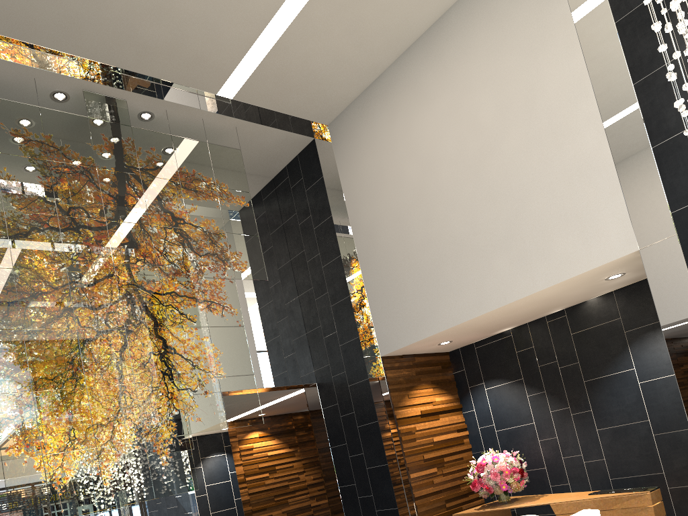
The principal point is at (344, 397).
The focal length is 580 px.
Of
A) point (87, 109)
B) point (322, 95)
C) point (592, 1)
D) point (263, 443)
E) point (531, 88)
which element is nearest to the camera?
point (592, 1)

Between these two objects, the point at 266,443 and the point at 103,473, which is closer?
the point at 103,473

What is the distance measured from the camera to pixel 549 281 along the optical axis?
5.41m

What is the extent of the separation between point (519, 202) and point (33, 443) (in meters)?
4.95

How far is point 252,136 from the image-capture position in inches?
294

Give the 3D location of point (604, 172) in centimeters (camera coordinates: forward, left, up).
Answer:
(495, -222, 192)

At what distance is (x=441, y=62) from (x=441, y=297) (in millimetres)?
2460

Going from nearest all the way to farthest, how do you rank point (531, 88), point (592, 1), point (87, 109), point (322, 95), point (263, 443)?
point (592, 1)
point (531, 88)
point (87, 109)
point (322, 95)
point (263, 443)

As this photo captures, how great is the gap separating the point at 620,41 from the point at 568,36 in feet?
1.64

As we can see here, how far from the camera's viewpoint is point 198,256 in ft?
21.0

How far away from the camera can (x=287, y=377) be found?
7.93 meters

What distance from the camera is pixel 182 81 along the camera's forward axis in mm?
6198

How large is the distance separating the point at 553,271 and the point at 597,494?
232cm

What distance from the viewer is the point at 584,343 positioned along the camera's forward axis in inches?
258

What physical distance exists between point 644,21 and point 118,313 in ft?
17.1

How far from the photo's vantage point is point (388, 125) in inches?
267

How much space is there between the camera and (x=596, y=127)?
16.3 feet

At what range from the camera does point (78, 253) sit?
18.3ft

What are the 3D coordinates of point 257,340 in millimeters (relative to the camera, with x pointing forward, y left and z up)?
(7768, 1158, 763)

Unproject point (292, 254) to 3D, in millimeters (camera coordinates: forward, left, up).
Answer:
(8399, 745, 2062)

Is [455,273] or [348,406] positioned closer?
[455,273]

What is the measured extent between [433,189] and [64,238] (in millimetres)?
3819
